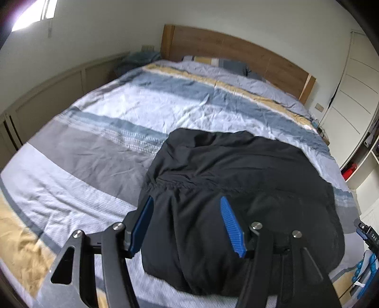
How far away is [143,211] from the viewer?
89 mm

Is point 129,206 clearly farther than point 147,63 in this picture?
No

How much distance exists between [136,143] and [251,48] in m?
1.536

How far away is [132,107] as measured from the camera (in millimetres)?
513

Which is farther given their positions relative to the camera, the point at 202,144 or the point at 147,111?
the point at 147,111

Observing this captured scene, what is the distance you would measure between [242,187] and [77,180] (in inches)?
13.31

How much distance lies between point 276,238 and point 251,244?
0.058 feet

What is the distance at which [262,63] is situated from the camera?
1.146 metres

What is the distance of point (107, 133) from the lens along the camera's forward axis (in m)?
0.385

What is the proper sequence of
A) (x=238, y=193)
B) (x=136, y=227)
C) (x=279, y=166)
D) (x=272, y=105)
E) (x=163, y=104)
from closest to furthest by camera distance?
(x=136, y=227), (x=238, y=193), (x=279, y=166), (x=163, y=104), (x=272, y=105)

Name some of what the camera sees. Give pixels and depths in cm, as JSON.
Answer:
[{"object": "black jacket", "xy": [237, 189], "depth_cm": 18.9}, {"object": "striped bed", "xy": [94, 147], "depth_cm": 33.7}]

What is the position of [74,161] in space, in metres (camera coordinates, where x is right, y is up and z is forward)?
(-0.294, -0.004, 0.291)

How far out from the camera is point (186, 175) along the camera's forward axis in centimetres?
22.7

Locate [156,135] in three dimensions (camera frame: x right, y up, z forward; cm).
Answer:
(-9.4, 7.3, 42.6)

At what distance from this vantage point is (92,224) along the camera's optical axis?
21.4 centimetres

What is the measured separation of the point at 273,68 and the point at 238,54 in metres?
0.425

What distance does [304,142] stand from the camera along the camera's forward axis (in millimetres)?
647

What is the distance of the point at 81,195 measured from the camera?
24.2 centimetres
